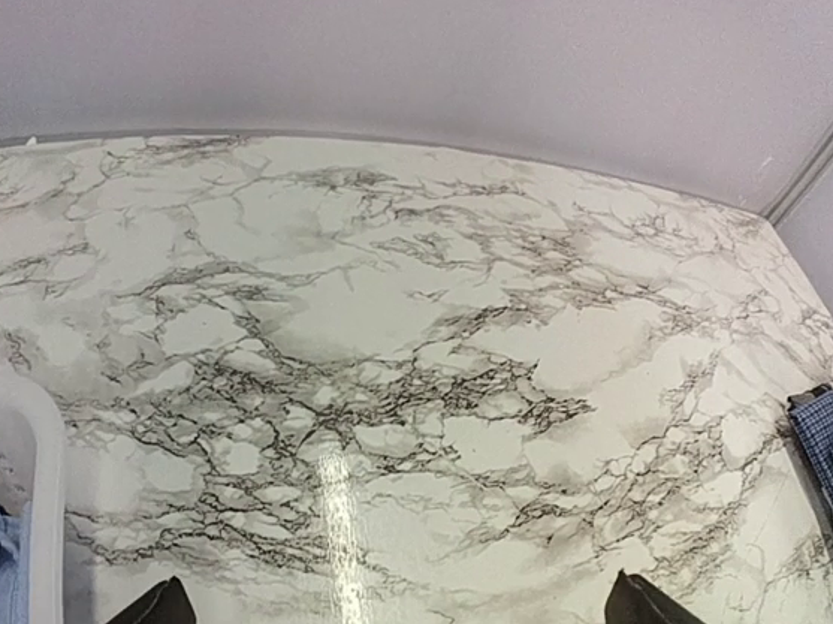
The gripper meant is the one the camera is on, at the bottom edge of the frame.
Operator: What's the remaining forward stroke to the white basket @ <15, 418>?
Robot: approx. 7.9 centimeters
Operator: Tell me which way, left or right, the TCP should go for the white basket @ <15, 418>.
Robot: left
